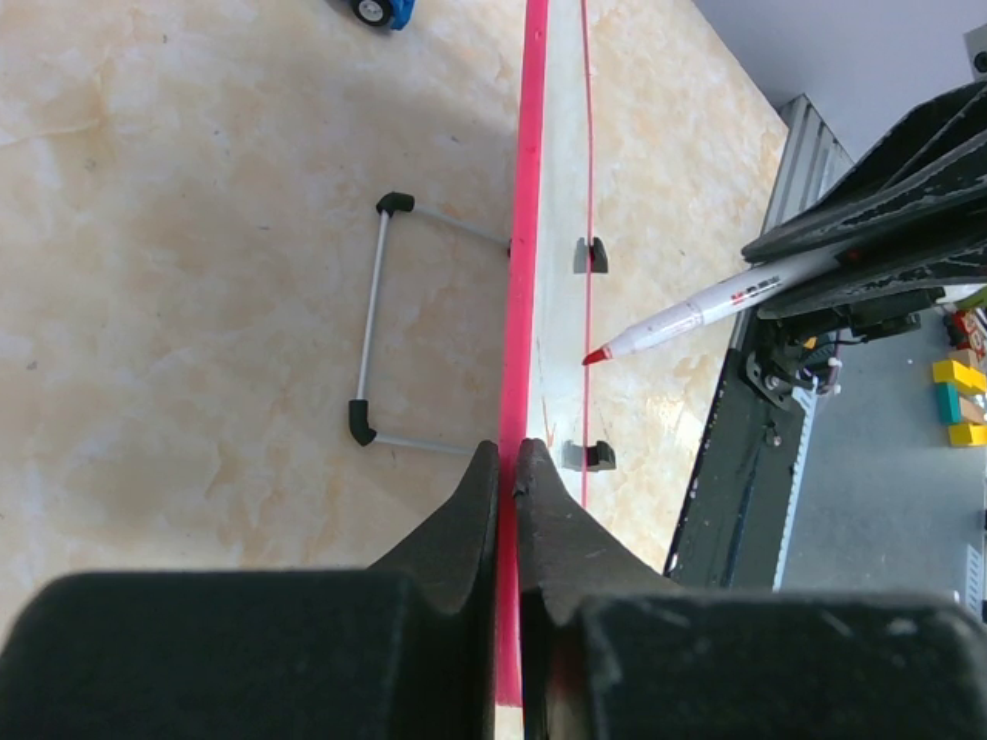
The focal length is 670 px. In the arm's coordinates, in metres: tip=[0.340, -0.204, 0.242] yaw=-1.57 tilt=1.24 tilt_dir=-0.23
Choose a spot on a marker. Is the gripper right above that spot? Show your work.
Marker: pixel (744, 292)
Spot straight below the gripper: (256, 521)
Error right in the picture ~ 0.066 m
Error up in the picture ~ 0.050 m
Picture right, in the arm's axes = (cos(yaw), sin(yaw)) = (cos(-1.57), sin(-1.57)) = (0.001, -1.000)
Picture up, in the arm's axes = (-sin(yaw), cos(yaw)) = (1.000, 0.001)
Move = error right * picture right + error up * picture up = 0.066 * (0.001, -1.000) + 0.050 * (1.000, 0.001) = (0.050, -0.066) m
New position = tip + move = (0.340, -0.204) + (0.050, -0.066) = (0.390, -0.270) m
Length of the move = sqrt(0.050**2 + (-0.066)**2) = 0.083 m
Lined up (within 0.02 m)? 0.083 >= 0.02, so no
